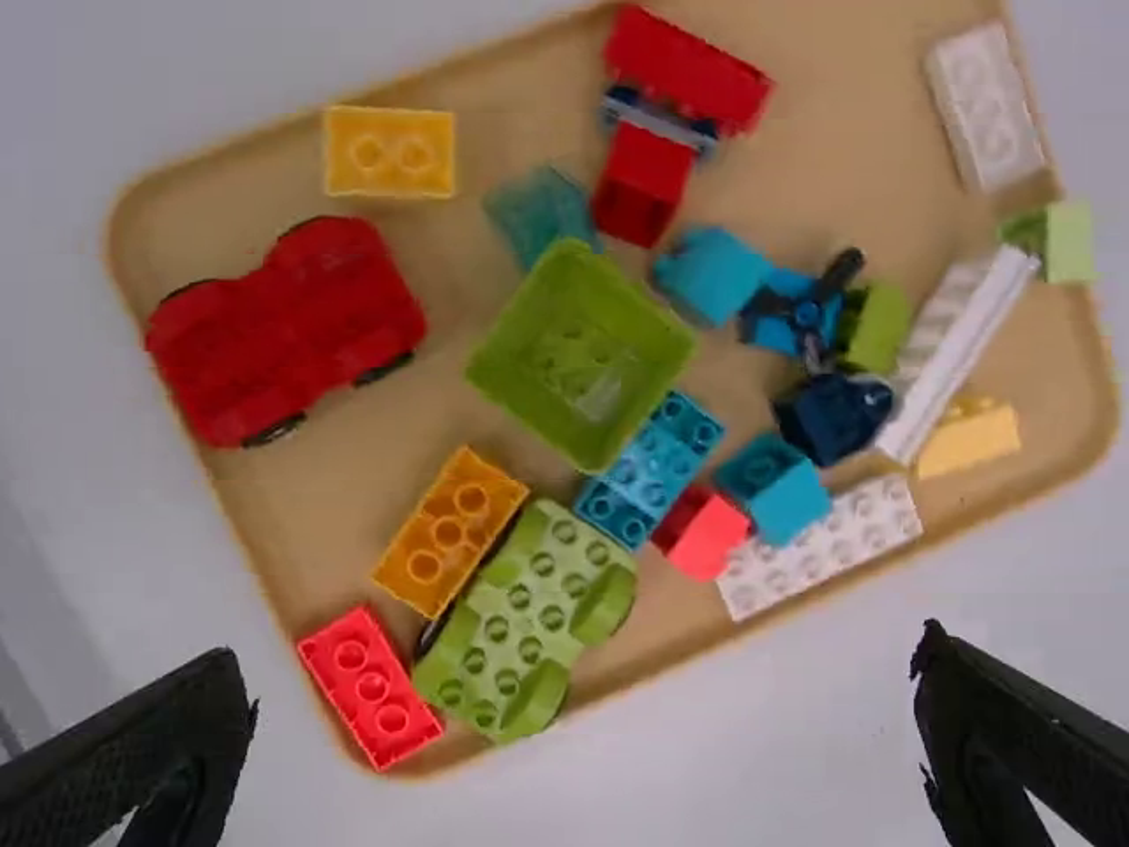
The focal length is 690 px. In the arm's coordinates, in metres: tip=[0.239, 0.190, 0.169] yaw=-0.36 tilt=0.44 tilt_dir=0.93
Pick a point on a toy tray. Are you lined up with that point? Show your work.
Toy tray: pixel (320, 512)
Spot straight below the gripper: (523, 504)
Error right in the image ≈ -0.082 m
Error up in the image ≈ -0.005 m
Image right, in the arm's axes = (cos(yaw), sin(yaw)) = (cos(-0.36), sin(-0.36)) = (0.936, -0.352)
Image up, in the arm's axes = (-sin(yaw), cos(yaw)) = (0.352, 0.936)
Move = error right · image right + error up · image up = -0.082 · (0.936, -0.352) + (-0.005) · (0.352, 0.936) = (-0.079, 0.024) m
New position = tip + move = (0.239, 0.190) + (-0.079, 0.024) = (0.160, 0.214) m
Distance to move = √((-0.079)² + 0.024²) = 0.083 m
Lined up (within 0.02 m)? 0.083 ≥ 0.02, so no
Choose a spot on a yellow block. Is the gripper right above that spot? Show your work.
Yellow block: pixel (390, 154)
Spot straight below the gripper: (523, 504)
Error right in the image ≈ -0.048 m
Error up in the image ≈ 0.134 m
Image right, in the arm's axes = (cos(yaw), sin(yaw)) = (cos(-0.36), sin(-0.36)) = (0.936, -0.352)
Image up, in the arm's axes = (-sin(yaw), cos(yaw)) = (0.352, 0.936)
Move = error right · image right + error up · image up = -0.048 · (0.936, -0.352) + 0.134 · (0.352, 0.936) = (0.002, 0.142) m
New position = tip + move = (0.239, 0.190) + (0.002, 0.142) = (0.241, 0.332) m
Distance to move = √(0.002² + 0.142²) = 0.142 m
Lined up (within 0.02 m)? 0.142 ≥ 0.02, so no
